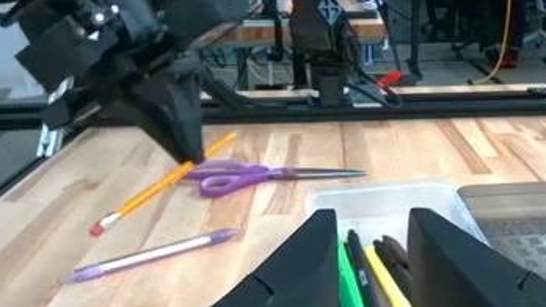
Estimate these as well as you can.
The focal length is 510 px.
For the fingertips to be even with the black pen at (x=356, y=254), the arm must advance 25.8 cm.
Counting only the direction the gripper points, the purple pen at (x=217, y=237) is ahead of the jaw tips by 31.7 cm.
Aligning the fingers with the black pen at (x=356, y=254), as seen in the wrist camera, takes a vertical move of 16.4 cm down.
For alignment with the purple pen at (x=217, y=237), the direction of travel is left.
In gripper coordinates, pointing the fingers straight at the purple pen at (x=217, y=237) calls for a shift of 12.3 cm left and 18.3 cm down.
